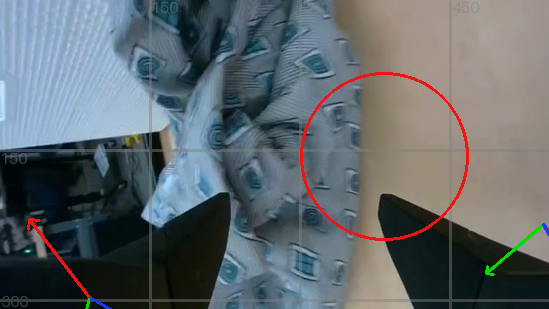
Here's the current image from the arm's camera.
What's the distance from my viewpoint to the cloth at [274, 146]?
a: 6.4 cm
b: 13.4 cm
b
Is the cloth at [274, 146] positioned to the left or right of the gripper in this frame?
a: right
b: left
b
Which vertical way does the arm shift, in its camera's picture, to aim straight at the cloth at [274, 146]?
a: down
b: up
b
